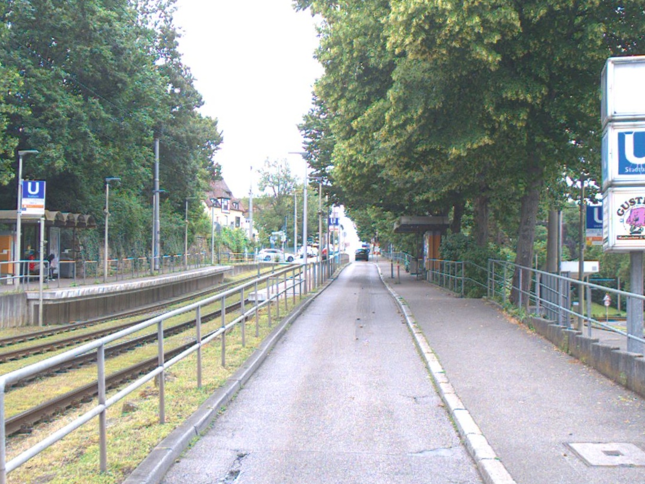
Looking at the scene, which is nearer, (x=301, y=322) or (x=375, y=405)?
(x=375, y=405)

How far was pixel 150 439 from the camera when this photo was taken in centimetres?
784

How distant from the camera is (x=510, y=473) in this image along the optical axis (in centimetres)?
693

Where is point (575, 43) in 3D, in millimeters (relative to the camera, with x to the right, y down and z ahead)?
(5294, -3965, 20839)

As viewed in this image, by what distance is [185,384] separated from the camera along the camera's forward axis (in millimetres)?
10943

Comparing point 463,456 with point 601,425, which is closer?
point 463,456

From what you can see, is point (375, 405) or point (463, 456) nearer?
point (463, 456)

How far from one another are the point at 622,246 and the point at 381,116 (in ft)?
28.9

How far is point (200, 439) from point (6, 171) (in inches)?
1221

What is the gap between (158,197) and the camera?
57.7 metres

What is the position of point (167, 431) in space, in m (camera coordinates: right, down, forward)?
(-1.32, 1.54, 8.10)

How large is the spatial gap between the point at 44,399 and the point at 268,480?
7503mm

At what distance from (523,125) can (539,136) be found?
845mm

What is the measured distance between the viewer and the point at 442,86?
794 inches

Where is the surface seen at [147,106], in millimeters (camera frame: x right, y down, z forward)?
(-9434, -6989, 51475)

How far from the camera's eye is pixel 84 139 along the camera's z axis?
40.0 meters

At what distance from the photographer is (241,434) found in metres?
8.59

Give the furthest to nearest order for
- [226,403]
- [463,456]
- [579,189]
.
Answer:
[579,189], [226,403], [463,456]

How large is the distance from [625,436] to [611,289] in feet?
14.5

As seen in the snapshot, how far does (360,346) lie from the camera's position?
15800mm

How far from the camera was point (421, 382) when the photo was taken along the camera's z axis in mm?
11936

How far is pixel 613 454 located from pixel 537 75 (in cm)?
1337

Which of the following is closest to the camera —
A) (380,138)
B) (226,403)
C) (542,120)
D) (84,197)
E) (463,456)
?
(463,456)
